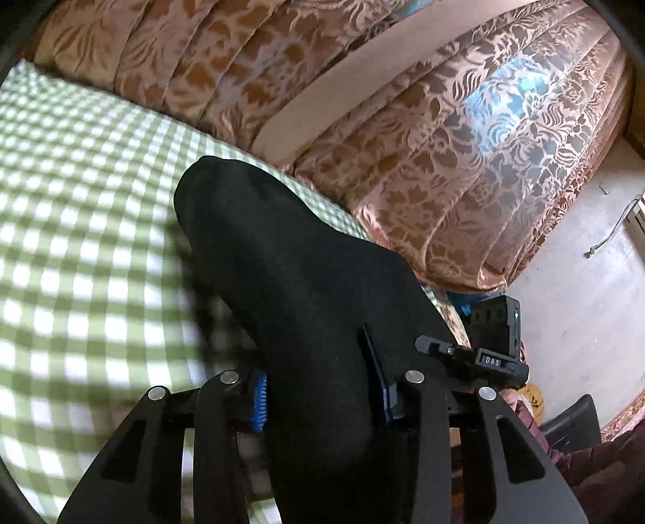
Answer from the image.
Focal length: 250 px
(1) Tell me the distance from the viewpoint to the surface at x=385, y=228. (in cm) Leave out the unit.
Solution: 65.9
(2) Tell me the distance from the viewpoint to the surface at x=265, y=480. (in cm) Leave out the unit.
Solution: 12.2
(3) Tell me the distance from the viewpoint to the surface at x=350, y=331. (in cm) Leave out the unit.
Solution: 10.8
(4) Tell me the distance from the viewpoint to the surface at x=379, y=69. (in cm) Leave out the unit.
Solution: 30.0
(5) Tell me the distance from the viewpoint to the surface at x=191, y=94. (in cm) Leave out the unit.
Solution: 27.4
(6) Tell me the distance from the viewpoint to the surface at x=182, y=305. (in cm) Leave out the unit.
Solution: 16.6
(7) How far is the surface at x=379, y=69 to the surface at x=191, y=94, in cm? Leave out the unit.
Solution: 30.0
